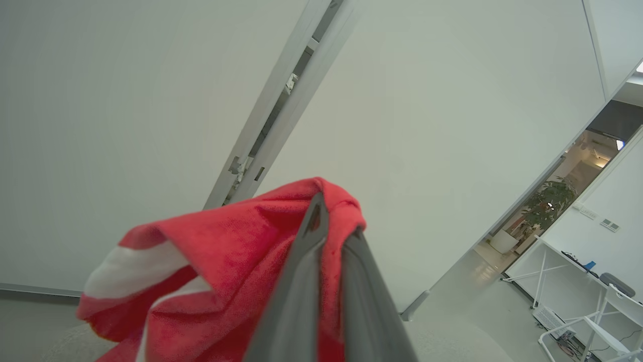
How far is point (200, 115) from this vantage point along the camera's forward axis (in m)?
0.423

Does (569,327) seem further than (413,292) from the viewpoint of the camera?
Yes

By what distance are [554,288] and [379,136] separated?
3.550 meters

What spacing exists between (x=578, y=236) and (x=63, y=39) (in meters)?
4.169

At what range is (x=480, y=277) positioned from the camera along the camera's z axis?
282.5 centimetres

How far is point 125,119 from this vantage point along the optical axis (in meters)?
0.385

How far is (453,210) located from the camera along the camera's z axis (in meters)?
0.830

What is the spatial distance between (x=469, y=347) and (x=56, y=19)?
1.023 meters

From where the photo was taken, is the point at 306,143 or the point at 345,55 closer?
the point at 345,55

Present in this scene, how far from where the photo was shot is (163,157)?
436 mm

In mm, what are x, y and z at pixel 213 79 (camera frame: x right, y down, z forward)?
(-178, -165, 400)

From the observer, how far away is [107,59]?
33.7 centimetres

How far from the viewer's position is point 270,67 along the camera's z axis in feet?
1.389

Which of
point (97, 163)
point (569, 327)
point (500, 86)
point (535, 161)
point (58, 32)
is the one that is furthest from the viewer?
point (569, 327)

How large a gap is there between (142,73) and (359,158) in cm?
43.5

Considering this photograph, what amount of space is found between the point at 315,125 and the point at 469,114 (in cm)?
40.9

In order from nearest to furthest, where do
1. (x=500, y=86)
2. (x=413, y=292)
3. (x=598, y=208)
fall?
(x=500, y=86) < (x=413, y=292) < (x=598, y=208)

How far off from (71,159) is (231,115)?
265mm

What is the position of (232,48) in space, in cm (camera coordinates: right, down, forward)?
(-14.2, -21.0, 38.8)

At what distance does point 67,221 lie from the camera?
1.413ft

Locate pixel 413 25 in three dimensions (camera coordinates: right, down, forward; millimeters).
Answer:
(170, -288, 452)

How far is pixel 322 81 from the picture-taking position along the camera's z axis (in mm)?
461

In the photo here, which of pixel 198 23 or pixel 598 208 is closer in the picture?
pixel 198 23
